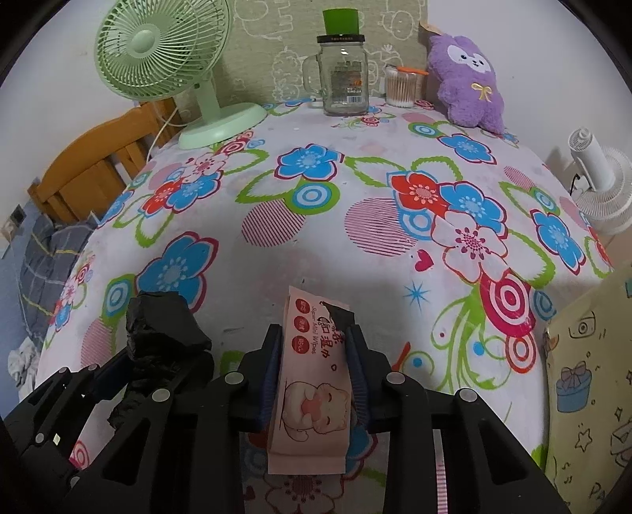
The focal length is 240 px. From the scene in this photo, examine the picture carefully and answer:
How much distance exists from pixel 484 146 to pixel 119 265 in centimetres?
48.4

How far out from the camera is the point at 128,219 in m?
0.239

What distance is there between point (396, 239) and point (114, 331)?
23.9 centimetres

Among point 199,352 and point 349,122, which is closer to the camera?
point 199,352

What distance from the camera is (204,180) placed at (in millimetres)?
255

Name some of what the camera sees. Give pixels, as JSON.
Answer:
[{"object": "yellow gift bag", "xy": [589, 376]}]

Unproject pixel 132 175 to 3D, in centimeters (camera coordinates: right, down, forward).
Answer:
(-52.1, -27.3, 51.5)

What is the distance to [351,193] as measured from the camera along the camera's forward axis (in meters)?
0.203

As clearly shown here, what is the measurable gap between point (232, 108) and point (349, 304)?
43.8 cm

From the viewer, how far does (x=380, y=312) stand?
0.139m

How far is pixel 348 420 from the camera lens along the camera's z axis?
0.097 m

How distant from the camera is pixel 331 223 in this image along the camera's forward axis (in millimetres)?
185

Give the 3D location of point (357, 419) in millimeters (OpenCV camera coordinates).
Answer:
(22, 75, 105)

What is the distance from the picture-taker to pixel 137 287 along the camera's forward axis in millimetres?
172

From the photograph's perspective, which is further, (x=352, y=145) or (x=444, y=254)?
(x=352, y=145)

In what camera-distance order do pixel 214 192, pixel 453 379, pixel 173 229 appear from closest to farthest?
pixel 453 379 < pixel 173 229 < pixel 214 192

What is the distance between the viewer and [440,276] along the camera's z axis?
14.7cm

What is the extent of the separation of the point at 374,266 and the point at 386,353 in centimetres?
5.9
